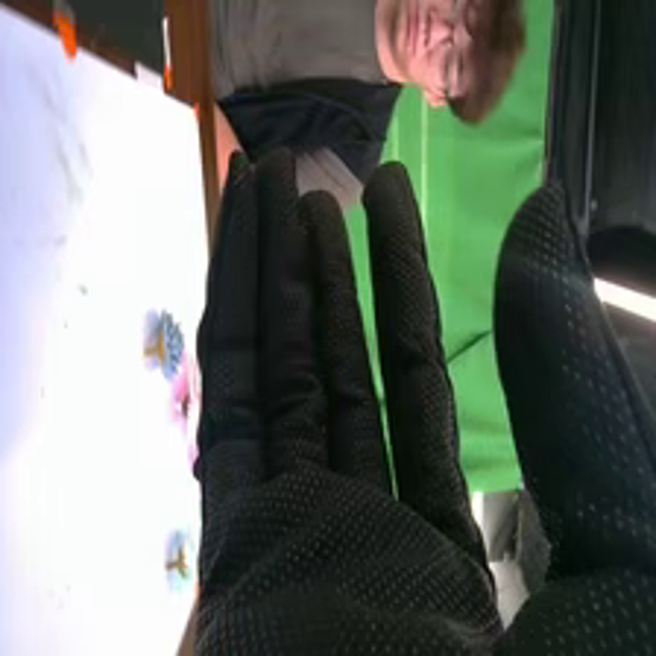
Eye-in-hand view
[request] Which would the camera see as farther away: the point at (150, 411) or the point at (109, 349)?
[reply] the point at (150, 411)
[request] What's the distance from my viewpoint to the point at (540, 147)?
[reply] 117.4 cm
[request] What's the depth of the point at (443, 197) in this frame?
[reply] 121.3 cm
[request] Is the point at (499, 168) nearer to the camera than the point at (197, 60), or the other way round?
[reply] the point at (197, 60)
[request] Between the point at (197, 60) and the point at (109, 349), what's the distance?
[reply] 24.6 cm
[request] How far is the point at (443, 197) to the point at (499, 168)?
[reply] 20.3 cm
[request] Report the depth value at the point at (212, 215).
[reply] 42.2 cm
